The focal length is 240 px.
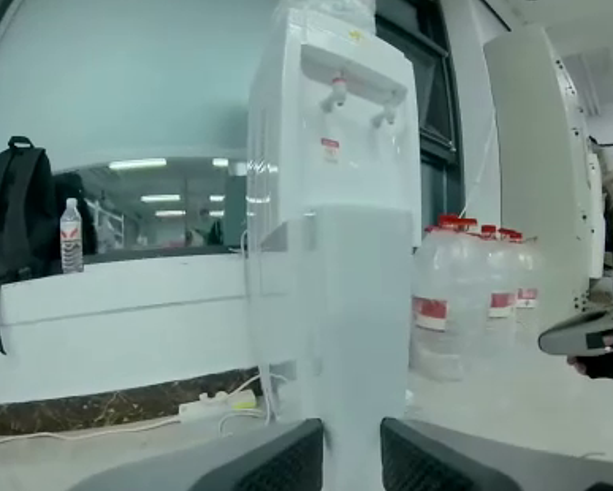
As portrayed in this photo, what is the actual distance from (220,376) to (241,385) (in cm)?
6.0

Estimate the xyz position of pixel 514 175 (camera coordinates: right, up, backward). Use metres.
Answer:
(1.103, 0.452, -1.039)

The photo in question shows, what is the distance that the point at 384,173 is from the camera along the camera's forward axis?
1.504 feet

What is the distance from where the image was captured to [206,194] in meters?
0.949

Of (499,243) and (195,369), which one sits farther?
(499,243)

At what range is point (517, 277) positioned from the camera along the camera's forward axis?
2.422ft

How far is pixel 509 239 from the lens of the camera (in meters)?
0.752

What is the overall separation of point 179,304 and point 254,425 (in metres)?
0.328

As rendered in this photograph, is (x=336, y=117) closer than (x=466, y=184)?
Yes

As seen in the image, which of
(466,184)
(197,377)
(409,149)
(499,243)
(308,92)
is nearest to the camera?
(308,92)

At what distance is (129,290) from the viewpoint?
49.3 centimetres

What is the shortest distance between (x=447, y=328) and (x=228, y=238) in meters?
0.856

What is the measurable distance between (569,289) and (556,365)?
48.7 cm

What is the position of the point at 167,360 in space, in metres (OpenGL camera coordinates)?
(-0.344, -0.256, -0.503)

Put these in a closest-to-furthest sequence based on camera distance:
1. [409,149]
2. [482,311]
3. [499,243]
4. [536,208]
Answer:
[409,149] → [482,311] → [499,243] → [536,208]

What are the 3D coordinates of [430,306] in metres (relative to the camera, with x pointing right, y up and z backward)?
(0.367, -0.173, -0.635)

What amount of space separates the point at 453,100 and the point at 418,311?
1.546 metres

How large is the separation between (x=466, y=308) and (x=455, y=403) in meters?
0.277

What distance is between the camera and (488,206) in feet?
3.851

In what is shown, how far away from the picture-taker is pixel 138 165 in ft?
2.770

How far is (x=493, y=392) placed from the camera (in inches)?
17.69

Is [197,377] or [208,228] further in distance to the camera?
[208,228]

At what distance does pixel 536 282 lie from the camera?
31.89 inches
